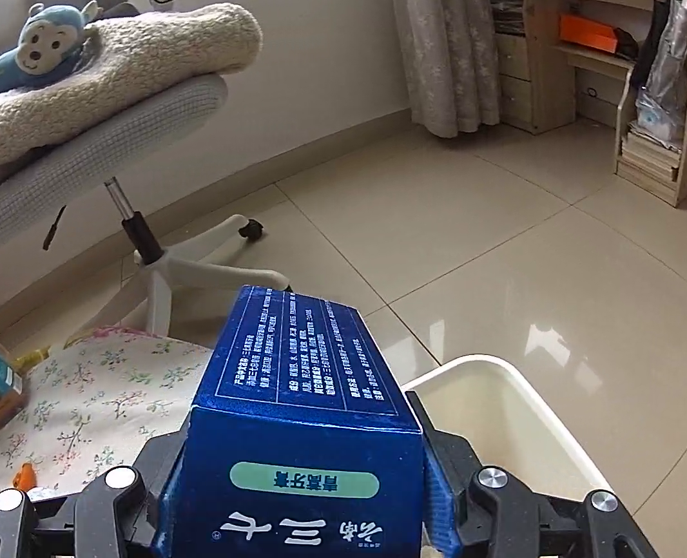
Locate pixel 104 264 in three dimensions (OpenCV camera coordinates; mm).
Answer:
(-840, -63, 1222)

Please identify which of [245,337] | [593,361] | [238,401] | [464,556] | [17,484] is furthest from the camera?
[593,361]

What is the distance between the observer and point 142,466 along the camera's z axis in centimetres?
7.9

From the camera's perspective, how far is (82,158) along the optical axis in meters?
0.433

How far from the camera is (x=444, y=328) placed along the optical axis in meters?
0.733

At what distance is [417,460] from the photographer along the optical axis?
0.298ft

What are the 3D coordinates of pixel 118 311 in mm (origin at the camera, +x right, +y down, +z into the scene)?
(-519, 70, 816)

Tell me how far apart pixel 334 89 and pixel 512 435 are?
1276 mm

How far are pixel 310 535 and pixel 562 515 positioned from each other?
0.195 ft

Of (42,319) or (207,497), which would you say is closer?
(207,497)

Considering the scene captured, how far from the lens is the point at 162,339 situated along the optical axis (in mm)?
516

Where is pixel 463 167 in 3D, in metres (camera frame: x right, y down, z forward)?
(0.379, -0.353, 1.181)

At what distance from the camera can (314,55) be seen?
47.42 inches

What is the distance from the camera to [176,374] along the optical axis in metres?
0.450

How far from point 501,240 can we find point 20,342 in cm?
151.7

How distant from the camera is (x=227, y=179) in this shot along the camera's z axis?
4.288ft

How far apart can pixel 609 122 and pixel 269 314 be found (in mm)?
1694

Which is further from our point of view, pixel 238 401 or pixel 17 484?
pixel 17 484

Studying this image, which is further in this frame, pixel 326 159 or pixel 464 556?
pixel 326 159

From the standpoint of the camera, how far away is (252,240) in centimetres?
110.4

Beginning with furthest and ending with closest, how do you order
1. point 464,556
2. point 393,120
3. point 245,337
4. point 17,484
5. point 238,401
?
point 393,120
point 17,484
point 245,337
point 238,401
point 464,556

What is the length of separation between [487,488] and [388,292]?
2.492 feet
